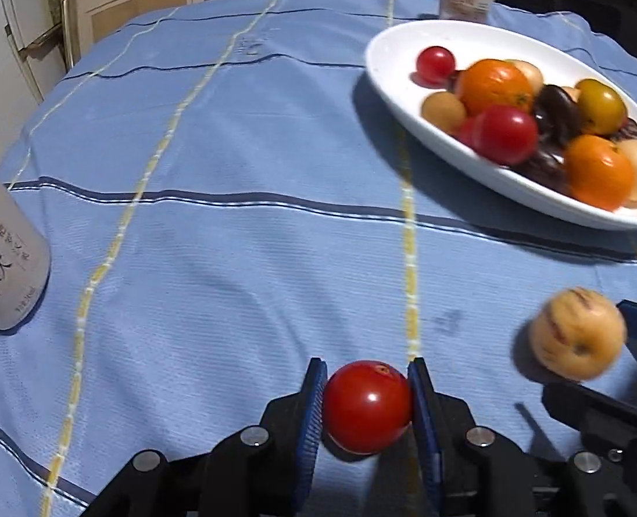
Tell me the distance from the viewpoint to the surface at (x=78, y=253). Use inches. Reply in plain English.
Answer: The distance between the lens and the surface at (x=78, y=253) is 6.7 inches.
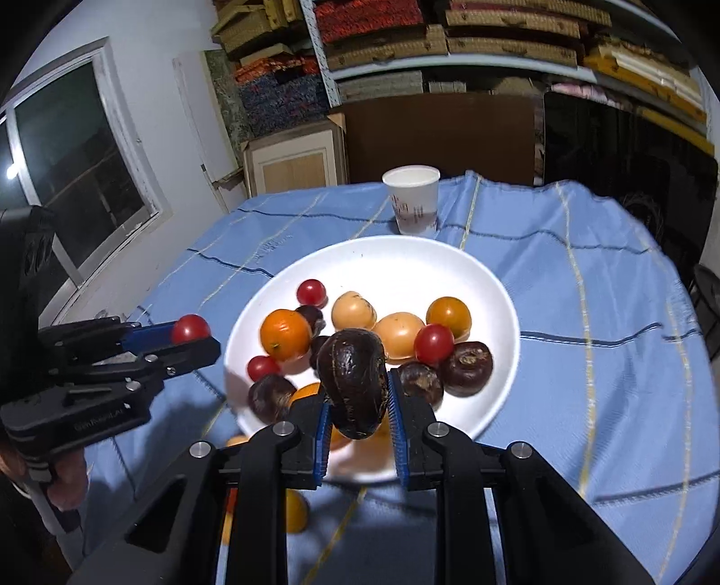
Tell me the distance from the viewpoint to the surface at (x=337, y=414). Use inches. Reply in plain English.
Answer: The distance between the lens and the surface at (x=337, y=414) is 3.9 inches.
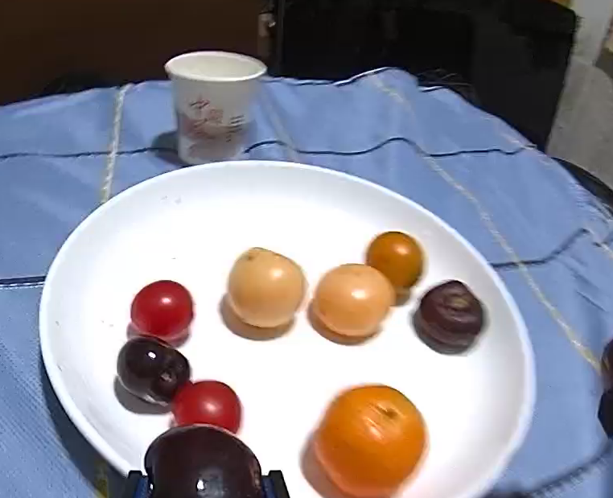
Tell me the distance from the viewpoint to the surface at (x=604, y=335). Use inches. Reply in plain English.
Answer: The distance between the lens and the surface at (x=604, y=335) is 12.1 inches.
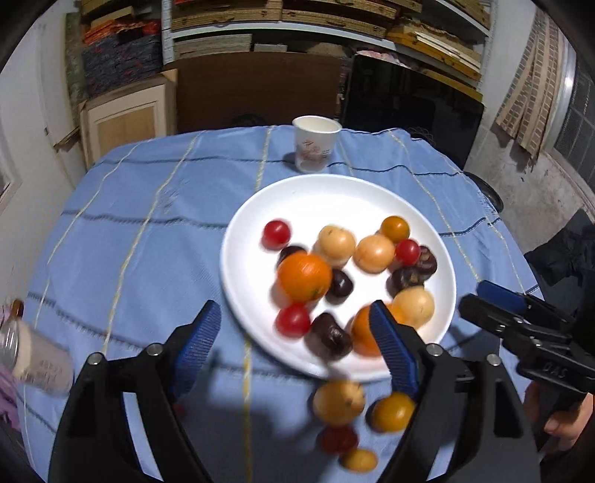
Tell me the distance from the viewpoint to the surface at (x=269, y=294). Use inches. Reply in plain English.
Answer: The distance between the lens and the surface at (x=269, y=294) is 8.5 inches.
